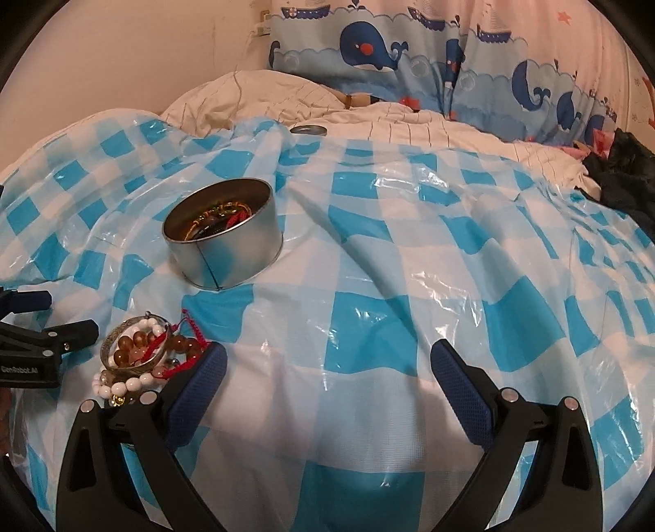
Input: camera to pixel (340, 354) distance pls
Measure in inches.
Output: Around 5.6 inches.
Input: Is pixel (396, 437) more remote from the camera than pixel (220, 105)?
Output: Nope.
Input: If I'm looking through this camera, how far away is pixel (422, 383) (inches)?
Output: Around 4.9 inches.
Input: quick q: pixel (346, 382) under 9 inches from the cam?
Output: Yep.
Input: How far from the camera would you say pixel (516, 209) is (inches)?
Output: Around 8.2 inches.
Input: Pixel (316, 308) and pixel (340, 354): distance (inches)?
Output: Around 1.4 inches.
